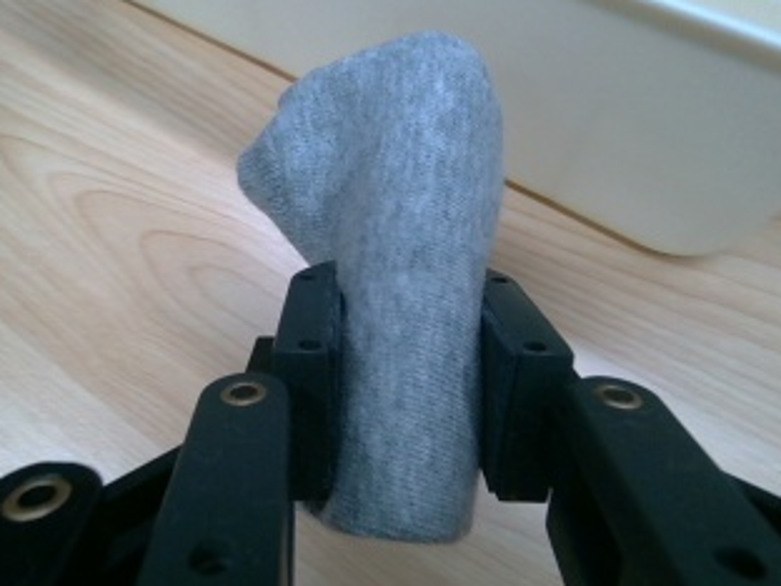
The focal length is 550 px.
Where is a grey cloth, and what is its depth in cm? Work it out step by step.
Position in the image: (374, 171)
Opposite edges: (370, 51), (370, 534)
Size in the image = 534 − 51 = 483 px
Actual size ≈ 7.7 cm
Distance from the camera = focal length × actual size / size in the image = 550 × 7.7 / 483 = 8.8 cm
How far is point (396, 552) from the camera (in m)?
0.134
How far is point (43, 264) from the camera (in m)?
0.171
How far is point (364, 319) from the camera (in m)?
0.085
